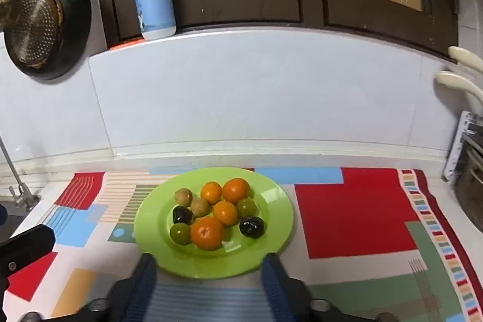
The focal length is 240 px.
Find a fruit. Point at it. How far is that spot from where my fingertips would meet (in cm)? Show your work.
Where the fingertips would meet: at (210, 260), depth ≈ 12.9 cm
Fruit: at (206, 230), depth ≈ 28.6 cm
Forward = object depth - fingertip depth = 28.6 - 12.9 = 15.7 cm
Right of the fingertips ≈ -0.4 cm
Down from the fingertips ≈ 0.8 cm
Straight-line distance = sqrt(forward^2 + right^2 + down^2) = sqrt(15.7^2 + (-0.4)^2 + 0.8^2) = 15.7 cm
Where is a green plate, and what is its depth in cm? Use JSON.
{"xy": [239, 255], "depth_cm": 27.8}
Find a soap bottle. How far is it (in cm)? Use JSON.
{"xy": [160, 0], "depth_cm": 28.7}
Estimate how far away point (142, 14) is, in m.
0.300
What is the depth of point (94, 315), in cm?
6.9
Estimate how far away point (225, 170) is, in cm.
41.4
